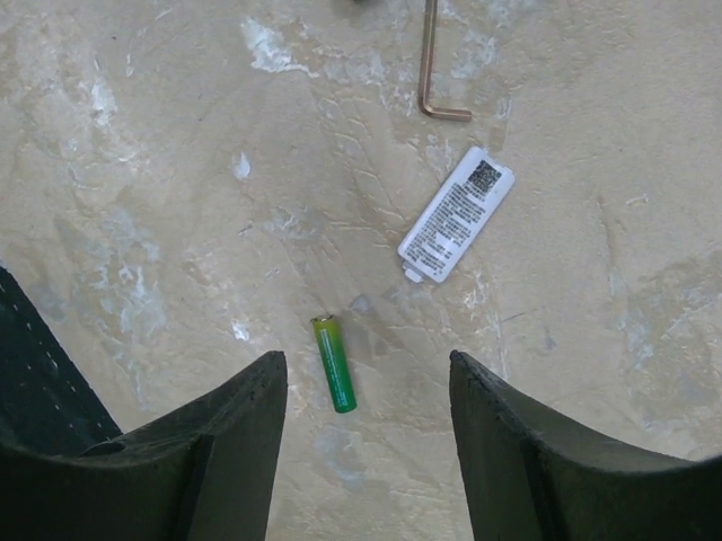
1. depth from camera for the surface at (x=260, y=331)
Roughly 216 millimeters.
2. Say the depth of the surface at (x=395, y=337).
Close to 217 millimeters.
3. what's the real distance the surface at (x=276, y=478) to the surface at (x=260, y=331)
Looks like 72 millimeters.
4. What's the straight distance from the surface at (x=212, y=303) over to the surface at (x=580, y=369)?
Best guess: 168 millimeters.
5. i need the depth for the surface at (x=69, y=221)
I'd estimate 206 millimeters.
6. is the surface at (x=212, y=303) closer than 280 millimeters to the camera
Yep.
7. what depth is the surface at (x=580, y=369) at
The camera is 222 millimeters from the surface at (x=580, y=369).
